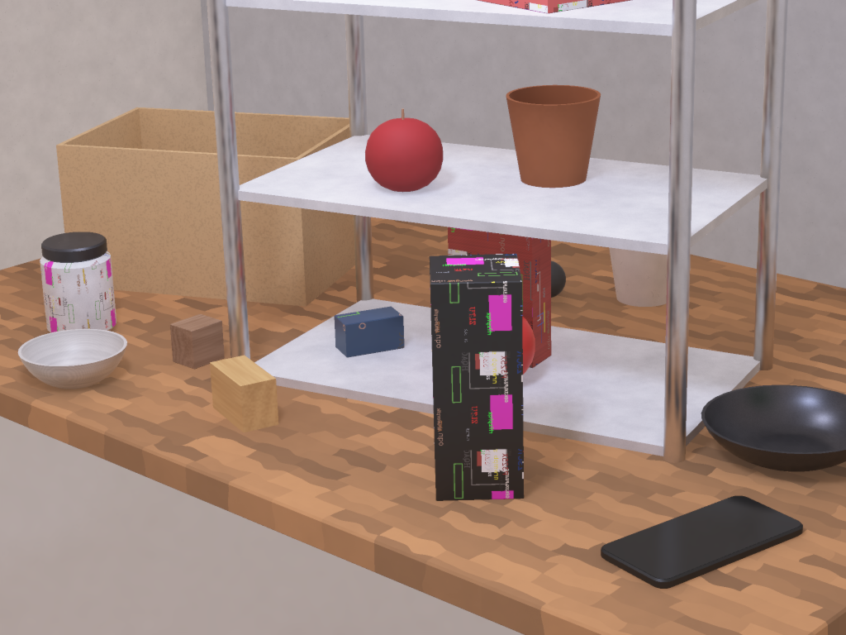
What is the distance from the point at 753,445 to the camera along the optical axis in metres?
1.58

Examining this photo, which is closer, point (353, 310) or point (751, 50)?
point (353, 310)

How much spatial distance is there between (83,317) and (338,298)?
294mm

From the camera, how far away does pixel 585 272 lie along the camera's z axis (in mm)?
2073

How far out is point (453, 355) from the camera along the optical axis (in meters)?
1.45

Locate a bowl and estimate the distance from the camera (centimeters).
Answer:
(781, 426), 161.0 centimeters

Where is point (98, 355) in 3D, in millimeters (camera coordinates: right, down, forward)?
(-334, 39, 1815)

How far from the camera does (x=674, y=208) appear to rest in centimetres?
148.1

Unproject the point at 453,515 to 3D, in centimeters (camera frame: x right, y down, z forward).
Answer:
(2.5, 16.5, 146.9)

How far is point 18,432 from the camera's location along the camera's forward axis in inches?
155.54

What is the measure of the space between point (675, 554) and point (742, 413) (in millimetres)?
273

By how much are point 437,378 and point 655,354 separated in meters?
0.40

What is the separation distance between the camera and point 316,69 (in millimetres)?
5005

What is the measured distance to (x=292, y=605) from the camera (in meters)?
3.16

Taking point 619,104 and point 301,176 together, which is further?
point 619,104

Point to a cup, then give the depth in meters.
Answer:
[553,133], 1.659 meters

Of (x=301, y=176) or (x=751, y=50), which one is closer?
(x=301, y=176)

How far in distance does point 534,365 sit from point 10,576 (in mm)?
1828

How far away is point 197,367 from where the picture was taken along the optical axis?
180.9 cm
